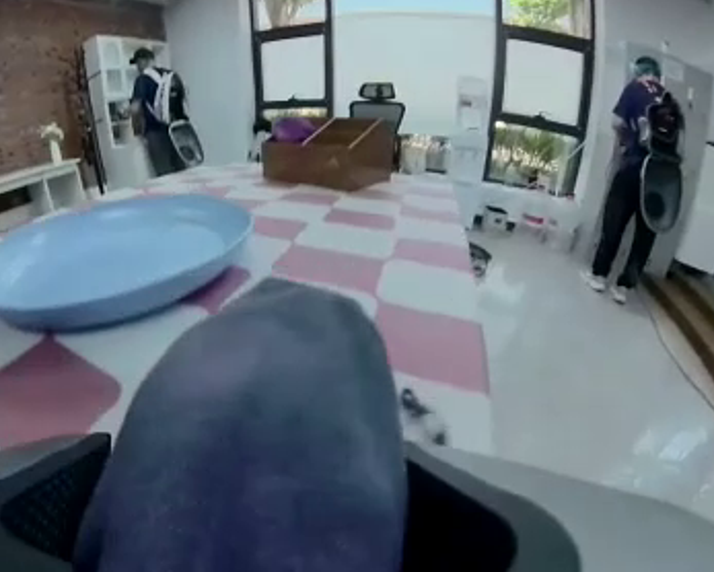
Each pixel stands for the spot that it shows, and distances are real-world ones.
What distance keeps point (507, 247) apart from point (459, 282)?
278.7 centimetres

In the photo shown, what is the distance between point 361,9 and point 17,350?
3.898 metres

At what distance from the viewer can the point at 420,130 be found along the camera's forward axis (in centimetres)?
321.7

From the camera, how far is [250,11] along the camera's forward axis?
9.097 ft

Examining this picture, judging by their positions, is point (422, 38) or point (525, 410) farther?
point (422, 38)

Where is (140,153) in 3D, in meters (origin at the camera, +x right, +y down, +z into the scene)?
(-1.987, -1.335, 2.359)

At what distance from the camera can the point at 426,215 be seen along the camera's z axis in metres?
0.418

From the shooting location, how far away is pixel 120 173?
2393mm

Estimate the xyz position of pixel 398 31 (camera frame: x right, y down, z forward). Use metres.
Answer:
(0.584, -2.539, 2.778)

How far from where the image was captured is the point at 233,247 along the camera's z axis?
194 millimetres

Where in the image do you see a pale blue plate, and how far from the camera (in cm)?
(110, 258), 22.2 cm

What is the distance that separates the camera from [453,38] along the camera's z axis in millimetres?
2718

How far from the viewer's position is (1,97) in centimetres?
120.9

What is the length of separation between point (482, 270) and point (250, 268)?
7.063ft

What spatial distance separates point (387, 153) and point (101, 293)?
529mm

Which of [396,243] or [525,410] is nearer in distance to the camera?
[396,243]

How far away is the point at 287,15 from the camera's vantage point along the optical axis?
280.2 cm

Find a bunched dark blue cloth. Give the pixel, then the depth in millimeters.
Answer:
[241, 451], 56 millimeters

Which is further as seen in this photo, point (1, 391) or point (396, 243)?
point (396, 243)
